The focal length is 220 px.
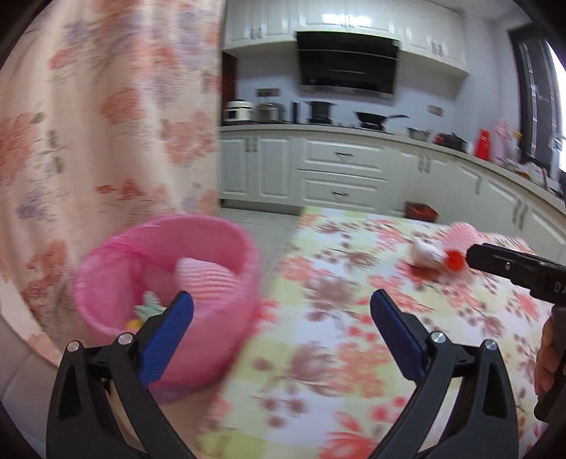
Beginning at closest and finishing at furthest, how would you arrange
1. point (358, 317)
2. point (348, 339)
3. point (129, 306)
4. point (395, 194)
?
point (348, 339) < point (358, 317) < point (129, 306) < point (395, 194)

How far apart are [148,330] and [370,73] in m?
2.187

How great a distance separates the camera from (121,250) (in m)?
0.266

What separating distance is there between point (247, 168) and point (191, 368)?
1.808 meters

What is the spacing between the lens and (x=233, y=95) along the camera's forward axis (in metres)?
2.001

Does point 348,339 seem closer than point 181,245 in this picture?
Yes

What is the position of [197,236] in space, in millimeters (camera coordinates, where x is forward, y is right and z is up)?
(327, -133, -6)

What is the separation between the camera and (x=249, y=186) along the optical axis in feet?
6.252

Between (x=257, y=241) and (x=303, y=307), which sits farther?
(x=257, y=241)

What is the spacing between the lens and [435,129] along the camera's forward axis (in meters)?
1.630

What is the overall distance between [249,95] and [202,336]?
244.5cm

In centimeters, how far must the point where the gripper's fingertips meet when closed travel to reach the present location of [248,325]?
12.6

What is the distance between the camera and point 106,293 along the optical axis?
0.739 feet

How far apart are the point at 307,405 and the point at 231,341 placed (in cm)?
9.9

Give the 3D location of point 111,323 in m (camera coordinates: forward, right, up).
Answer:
(0.213, -0.234, -0.126)

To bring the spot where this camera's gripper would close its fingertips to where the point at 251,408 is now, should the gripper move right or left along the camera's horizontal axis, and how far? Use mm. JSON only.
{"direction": "left", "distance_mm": 28}

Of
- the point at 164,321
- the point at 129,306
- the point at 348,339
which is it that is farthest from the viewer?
the point at 129,306

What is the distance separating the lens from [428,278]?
11.79 inches

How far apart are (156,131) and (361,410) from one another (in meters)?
0.538

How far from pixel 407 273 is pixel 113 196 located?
0.530 m

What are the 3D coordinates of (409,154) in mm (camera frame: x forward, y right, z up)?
(1400, 982, 603)

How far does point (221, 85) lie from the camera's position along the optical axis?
73.45 inches

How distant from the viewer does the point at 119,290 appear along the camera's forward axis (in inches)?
10.30

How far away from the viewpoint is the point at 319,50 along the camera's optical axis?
1387mm

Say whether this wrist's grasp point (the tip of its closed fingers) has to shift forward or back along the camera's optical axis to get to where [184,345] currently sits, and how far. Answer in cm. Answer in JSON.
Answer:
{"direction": "forward", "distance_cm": 2.1}

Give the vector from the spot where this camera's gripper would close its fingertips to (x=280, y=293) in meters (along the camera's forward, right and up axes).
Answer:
(0.157, -0.002, -0.048)

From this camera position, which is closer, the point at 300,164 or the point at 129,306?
the point at 129,306
